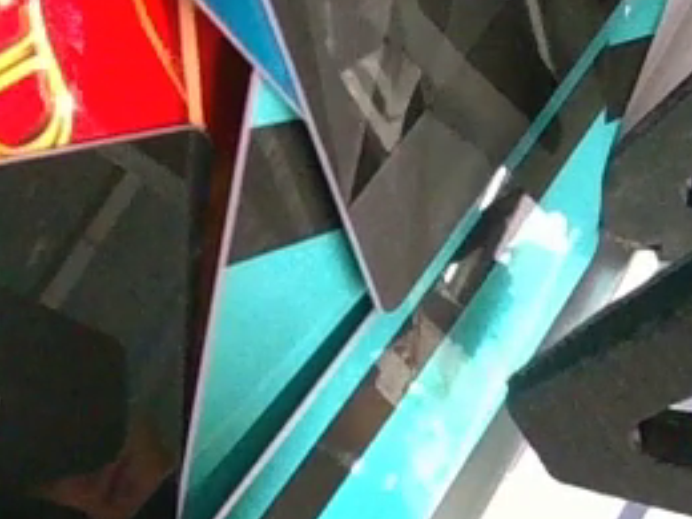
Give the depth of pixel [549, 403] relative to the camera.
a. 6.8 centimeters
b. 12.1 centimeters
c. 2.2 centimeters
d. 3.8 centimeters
b
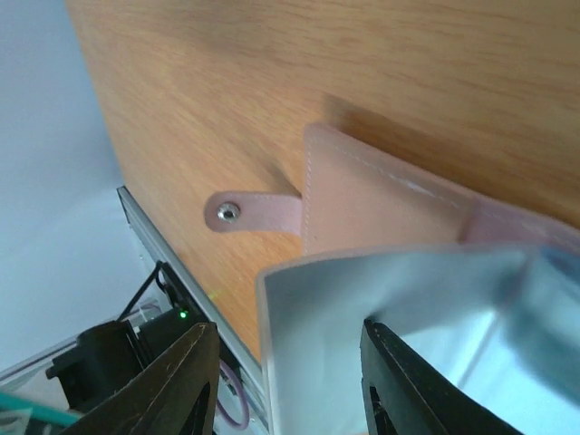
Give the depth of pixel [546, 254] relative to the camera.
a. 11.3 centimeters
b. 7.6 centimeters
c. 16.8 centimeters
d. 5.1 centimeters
b
